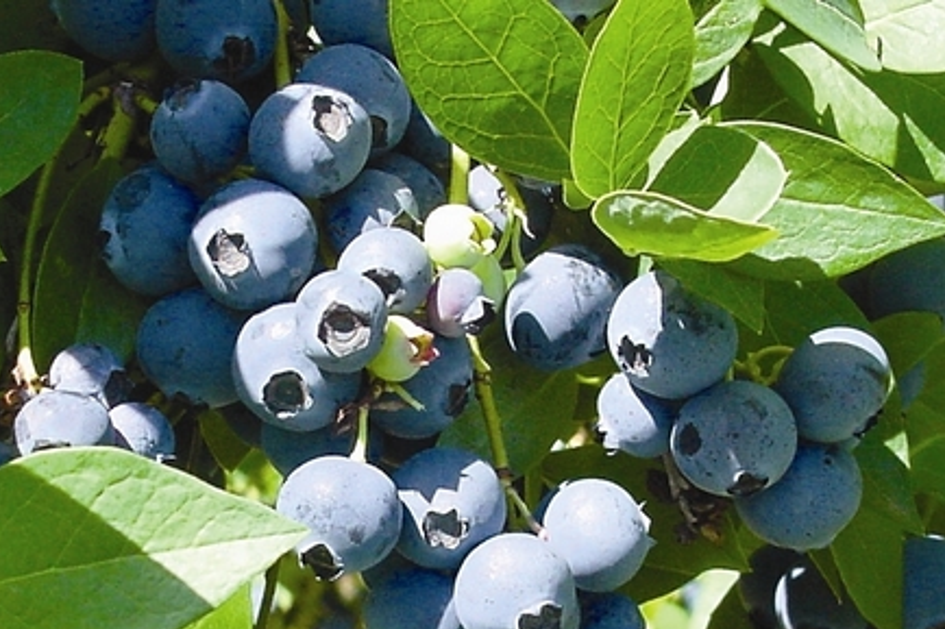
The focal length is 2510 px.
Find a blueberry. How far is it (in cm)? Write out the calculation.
Position in the image: (149, 231)
Edges: (144, 166), (151, 297)
Size in the image = sqrt((151 - 144)^2 + (297 - 166)^2) = 131 px
Physical size ≈ 1.7 cm
Distance = focal length * physical size / size in the image = 2510 * 1.7 / 131 = 32.6 cm
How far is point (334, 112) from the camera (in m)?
0.313
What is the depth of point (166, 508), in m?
0.277
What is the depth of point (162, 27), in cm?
32.7
